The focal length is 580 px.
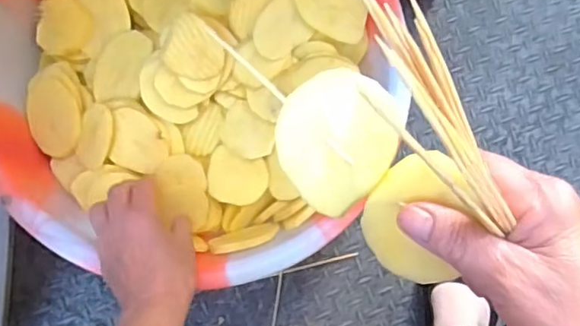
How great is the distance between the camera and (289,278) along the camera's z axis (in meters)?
0.668

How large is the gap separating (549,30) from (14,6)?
0.605m

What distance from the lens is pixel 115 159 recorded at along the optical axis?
1.876ft

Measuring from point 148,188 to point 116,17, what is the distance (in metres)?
0.188

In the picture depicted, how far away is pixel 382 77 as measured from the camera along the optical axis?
58.1 cm

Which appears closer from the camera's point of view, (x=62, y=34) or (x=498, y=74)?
(x=62, y=34)

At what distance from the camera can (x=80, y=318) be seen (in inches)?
25.74

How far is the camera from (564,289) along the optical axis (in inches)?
9.33

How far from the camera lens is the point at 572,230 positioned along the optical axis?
0.244 m

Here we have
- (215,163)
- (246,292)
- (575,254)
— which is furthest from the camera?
(246,292)

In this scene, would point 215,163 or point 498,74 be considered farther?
point 498,74

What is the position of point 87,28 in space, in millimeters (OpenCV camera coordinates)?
(-200, -134, 599)

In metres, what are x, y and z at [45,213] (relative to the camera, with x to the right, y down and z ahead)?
(-0.215, 0.045, 0.535)

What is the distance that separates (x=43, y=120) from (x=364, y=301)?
393 millimetres

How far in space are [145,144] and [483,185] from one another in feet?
1.273

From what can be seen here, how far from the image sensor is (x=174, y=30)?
0.558m

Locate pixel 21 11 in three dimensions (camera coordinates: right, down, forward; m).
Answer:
(-0.254, -0.144, 0.580)

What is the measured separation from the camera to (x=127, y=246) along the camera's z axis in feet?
1.574

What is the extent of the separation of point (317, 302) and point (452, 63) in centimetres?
33.2

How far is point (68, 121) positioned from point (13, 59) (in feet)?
0.258

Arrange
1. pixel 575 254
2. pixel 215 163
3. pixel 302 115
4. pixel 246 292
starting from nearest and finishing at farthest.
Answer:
1. pixel 575 254
2. pixel 302 115
3. pixel 215 163
4. pixel 246 292

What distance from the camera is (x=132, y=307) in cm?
45.8
